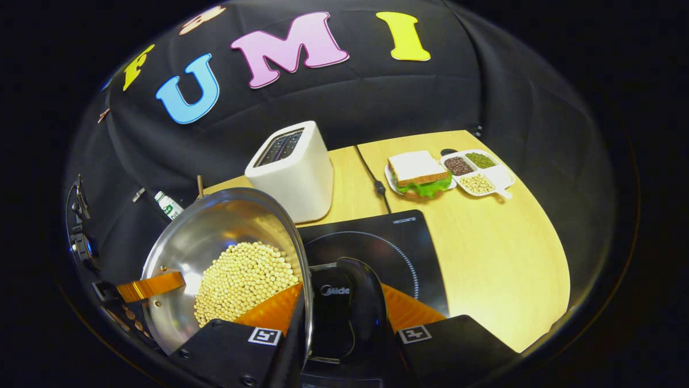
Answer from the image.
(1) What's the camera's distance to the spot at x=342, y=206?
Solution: about 40.2cm
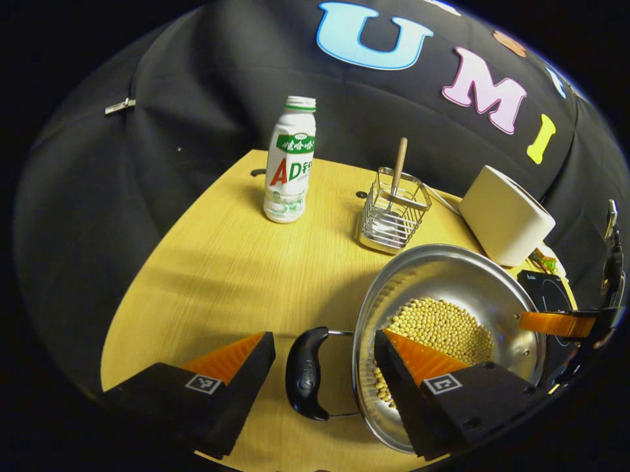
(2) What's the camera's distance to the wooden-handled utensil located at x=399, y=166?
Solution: about 30.5cm
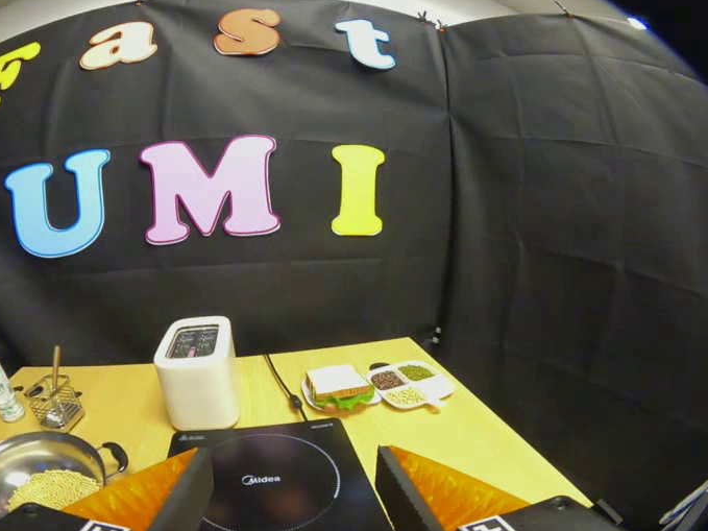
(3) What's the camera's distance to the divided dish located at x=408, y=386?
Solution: about 63.1cm
